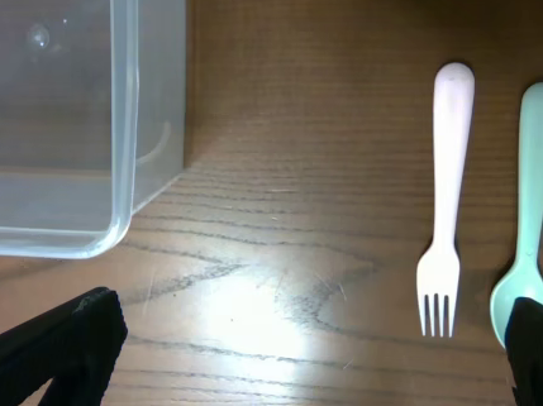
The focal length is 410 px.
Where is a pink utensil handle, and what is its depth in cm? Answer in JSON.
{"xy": [455, 87], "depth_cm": 22.7}
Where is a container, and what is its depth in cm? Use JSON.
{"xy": [47, 28], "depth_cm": 23.7}
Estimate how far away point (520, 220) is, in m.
0.241
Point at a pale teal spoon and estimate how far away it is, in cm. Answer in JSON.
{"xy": [542, 103], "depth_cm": 22.6}
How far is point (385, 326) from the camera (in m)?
0.261
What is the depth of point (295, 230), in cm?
25.2
